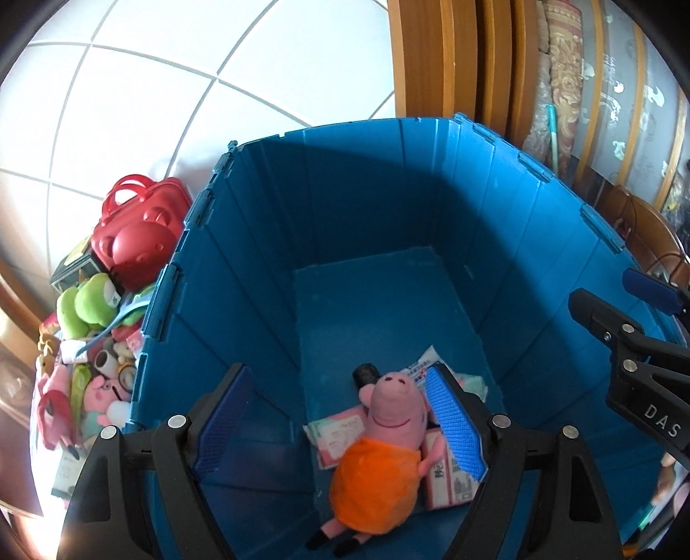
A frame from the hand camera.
Report the depth value at the spot at x=220, y=184. [inches] Format: JSON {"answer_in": 10}
What's the depth of the black roll in this frame? [inches] Format: JSON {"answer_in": 15}
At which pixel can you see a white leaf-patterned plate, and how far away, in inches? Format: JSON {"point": null, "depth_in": null}
Find a red bear-shaped bag. Give the pixel, then the depth in inches. Format: JSON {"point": [138, 237], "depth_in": 19}
Which one is deeper in the image, the spot at x=283, y=348 or the tall blue crate at x=242, y=302? Format: JSON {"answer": "spot at x=283, y=348"}
Give a pixel on an orange dress, and its distance along the optical axis in inches. Format: JSON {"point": [380, 457], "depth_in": 9}
how far is the spot at x=391, y=468 from the spot at x=139, y=290 in real life
[inches] Format: JSON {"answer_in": 26}
